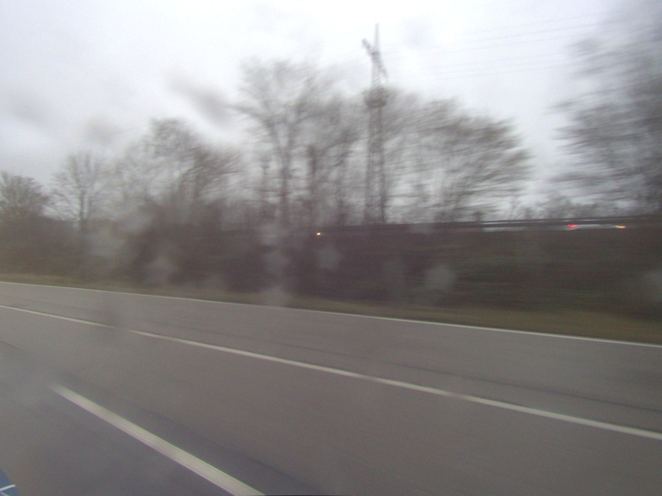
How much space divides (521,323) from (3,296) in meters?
16.3

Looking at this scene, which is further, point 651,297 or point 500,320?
point 651,297

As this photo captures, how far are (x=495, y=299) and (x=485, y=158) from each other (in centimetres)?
1738

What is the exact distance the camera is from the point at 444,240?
52.3ft

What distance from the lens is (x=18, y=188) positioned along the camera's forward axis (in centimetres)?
5218

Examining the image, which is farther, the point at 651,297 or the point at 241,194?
the point at 241,194

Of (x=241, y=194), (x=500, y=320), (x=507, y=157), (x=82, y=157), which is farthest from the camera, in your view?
(x=82, y=157)

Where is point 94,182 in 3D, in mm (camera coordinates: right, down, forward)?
(-27422, -7423, 45885)

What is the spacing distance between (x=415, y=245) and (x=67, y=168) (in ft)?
146

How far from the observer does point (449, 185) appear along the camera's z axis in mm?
31920

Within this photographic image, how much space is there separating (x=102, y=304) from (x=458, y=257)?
12.3 meters

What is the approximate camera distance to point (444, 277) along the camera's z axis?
45.7ft

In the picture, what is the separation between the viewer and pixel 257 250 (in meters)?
19.2

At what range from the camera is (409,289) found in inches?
562

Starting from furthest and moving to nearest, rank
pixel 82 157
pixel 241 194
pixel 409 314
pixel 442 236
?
pixel 82 157 > pixel 241 194 > pixel 442 236 > pixel 409 314

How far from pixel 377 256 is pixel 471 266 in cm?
326

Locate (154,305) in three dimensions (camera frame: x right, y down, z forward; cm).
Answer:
(-484, 153, 1099)

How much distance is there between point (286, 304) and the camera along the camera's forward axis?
10.9m

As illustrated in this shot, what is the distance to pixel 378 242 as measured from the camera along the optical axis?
1575cm

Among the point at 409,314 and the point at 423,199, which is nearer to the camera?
the point at 409,314

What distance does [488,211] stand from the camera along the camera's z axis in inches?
1156

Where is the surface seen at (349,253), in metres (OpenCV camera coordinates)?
(0.73, 0.20, 16.88)

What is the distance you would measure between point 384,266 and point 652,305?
295 inches
